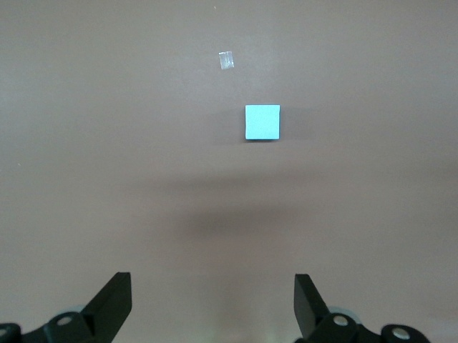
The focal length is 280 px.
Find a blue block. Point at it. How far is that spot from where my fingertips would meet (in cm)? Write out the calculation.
Where the fingertips would meet: pixel (213, 279), depth ≈ 16.4 cm
Blue block: pixel (261, 117), depth ≈ 50.1 cm
Ahead = object depth − fingertip depth = 50.1 − 16.4 = 33.7 cm
Right of the fingertips ≈ 6.5 cm
Down from the fingertips ≈ -16.5 cm
Total distance = √(ahead² + right² + down²) = √(33.7² + 6.5² + (-16.5)²) = 38.1 cm
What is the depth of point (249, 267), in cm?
61.1
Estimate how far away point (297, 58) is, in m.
0.512
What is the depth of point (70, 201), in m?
0.585
